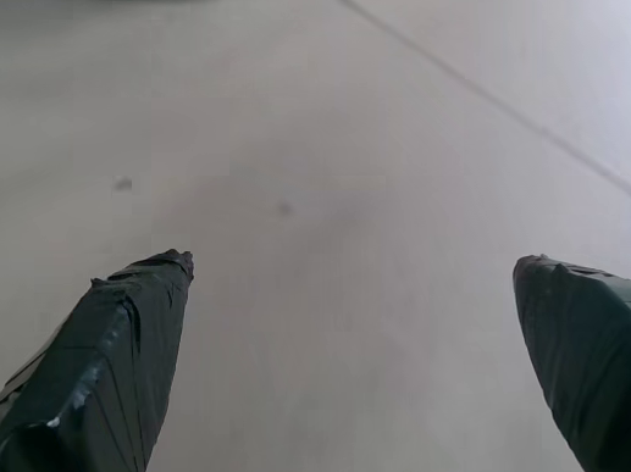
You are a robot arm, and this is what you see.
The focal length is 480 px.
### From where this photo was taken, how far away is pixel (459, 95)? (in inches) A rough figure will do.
around 10 inches

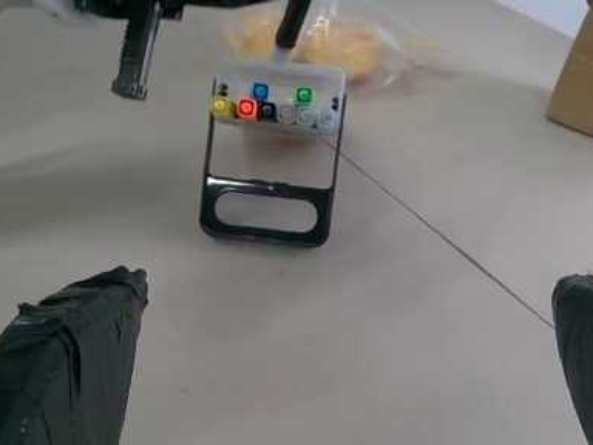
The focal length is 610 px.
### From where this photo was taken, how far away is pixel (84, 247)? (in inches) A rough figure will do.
around 12 inches

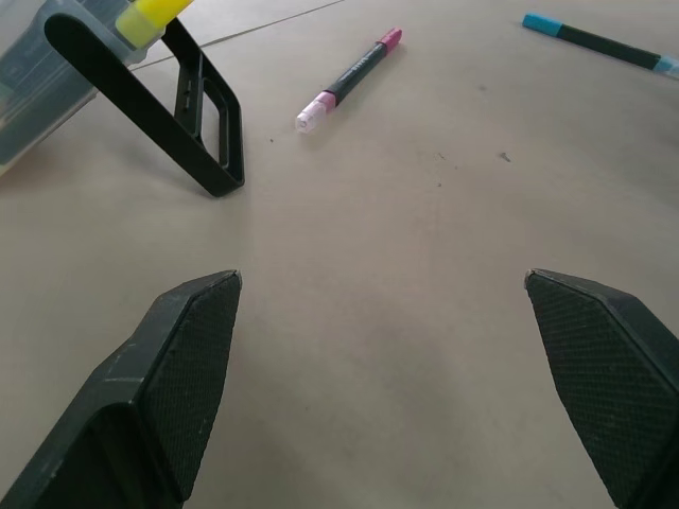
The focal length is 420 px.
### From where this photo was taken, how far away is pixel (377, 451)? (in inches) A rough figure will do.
around 5 inches

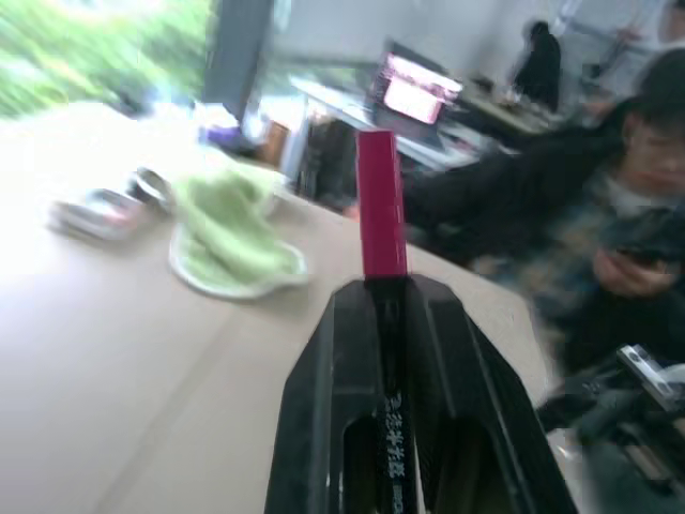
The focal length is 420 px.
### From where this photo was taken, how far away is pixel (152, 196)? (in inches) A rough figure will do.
around 18 inches

